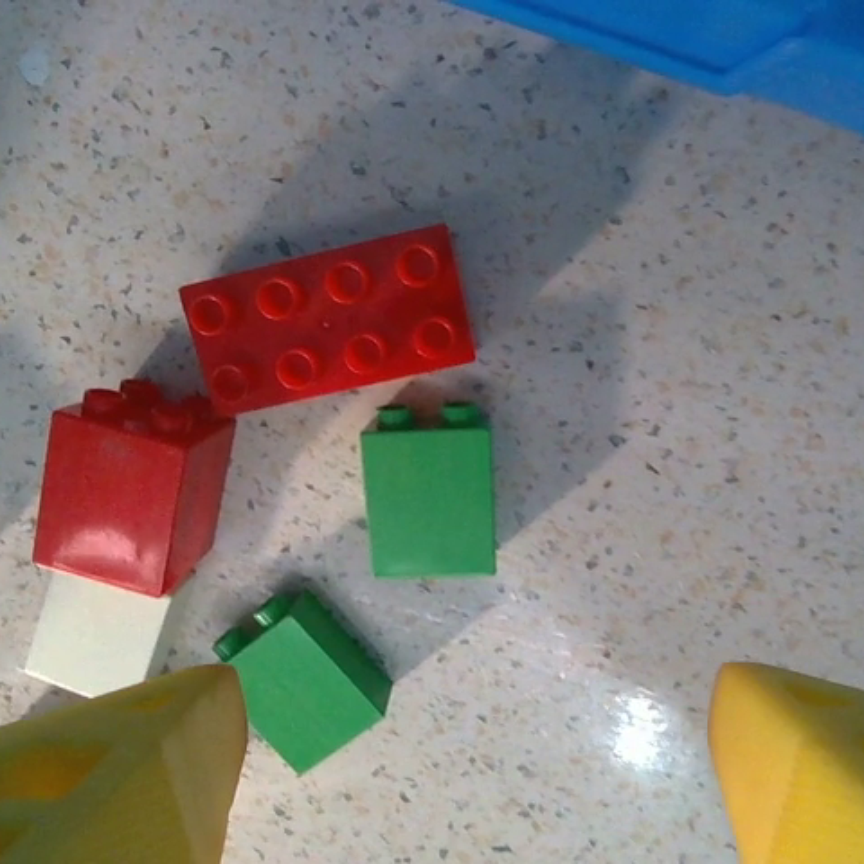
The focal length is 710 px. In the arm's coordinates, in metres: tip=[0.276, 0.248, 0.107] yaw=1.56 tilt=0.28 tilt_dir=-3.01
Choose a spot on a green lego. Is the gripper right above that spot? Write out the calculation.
Green lego: at (429, 477)
Where the gripper would land: (486, 520)
Error right in the image ≈ -0.013 m
Error up in the image ≈ 0.011 m
Image right, in the arm's axes = (cos(yaw), sin(yaw)) = (cos(1.56), sin(1.56)) = (0.011, 1.000)
Image up, in the arm's axes = (-sin(yaw), cos(yaw)) = (-1.000, 0.011)
Move = error right × image right + error up × image up = -0.013 × (0.011, 1.000) + 0.011 × (-1.000, 0.011) = (-0.011, -0.013) m
Goal = tip + move = (0.276, 0.248) + (-0.011, -0.013) = (0.265, 0.235) m
Length of the move = √((-0.011)² + (-0.013)²) = 0.017 m
Lined up (within 0.02 m)? 0.017 < 0.02, so yes
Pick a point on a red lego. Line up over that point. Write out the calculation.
Red lego: at (364, 314)
Where the gripper would land: (486, 520)
Error right in the image ≈ -0.028 m
Error up in the image ≈ 0.051 m
Image right, in the arm's axes = (cos(yaw), sin(yaw)) = (cos(1.56), sin(1.56)) = (0.011, 1.000)
Image up, in the arm's axes = (-sin(yaw), cos(yaw)) = (-1.000, 0.011)
Move = error right × image right + error up × image up = -0.028 × (0.011, 1.000) + 0.051 × (-1.000, 0.011) = (-0.051, -0.027) m
Goal = tip + move = (0.276, 0.248) + (-0.051, -0.027) = (0.225, 0.221) m
Length of the move = √((-0.051)² + (-0.027)²) = 0.058 m
Lined up already (within 0.02 m)? 0.058 ≥ 0.02, so no
